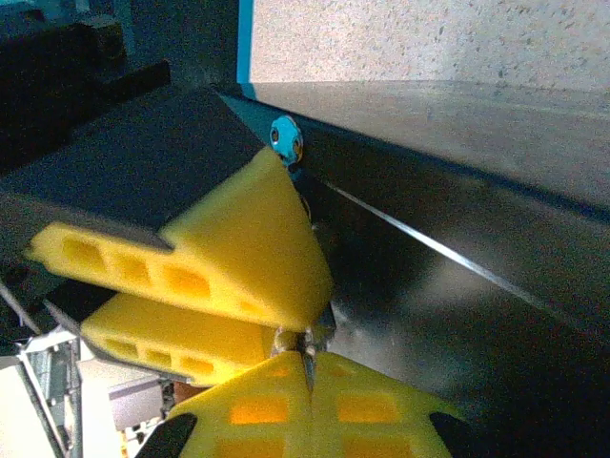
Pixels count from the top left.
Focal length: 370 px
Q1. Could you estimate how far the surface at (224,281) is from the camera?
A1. ~75 mm

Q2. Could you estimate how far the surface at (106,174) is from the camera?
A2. ~75 mm

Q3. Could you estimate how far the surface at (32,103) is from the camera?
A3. ~88 mm

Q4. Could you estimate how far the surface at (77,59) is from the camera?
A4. ~94 mm

